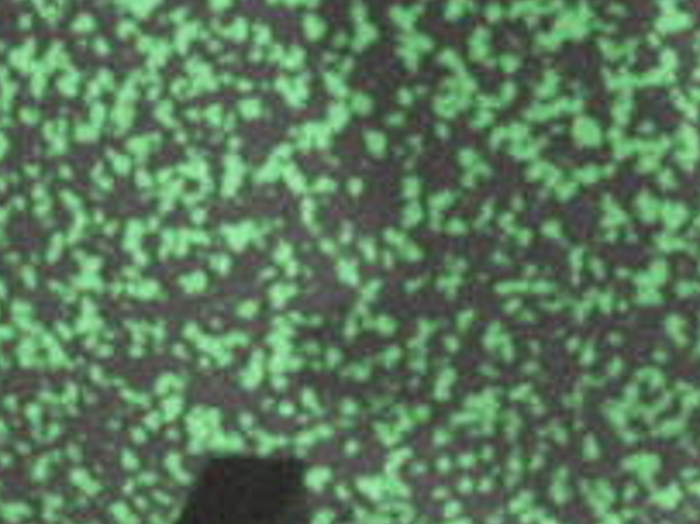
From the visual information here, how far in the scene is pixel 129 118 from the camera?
0.721ft

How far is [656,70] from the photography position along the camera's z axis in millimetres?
195

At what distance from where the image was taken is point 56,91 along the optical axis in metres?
0.22

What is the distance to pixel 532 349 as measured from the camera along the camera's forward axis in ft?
0.72

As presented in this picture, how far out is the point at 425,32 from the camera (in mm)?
202

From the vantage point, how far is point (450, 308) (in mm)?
219
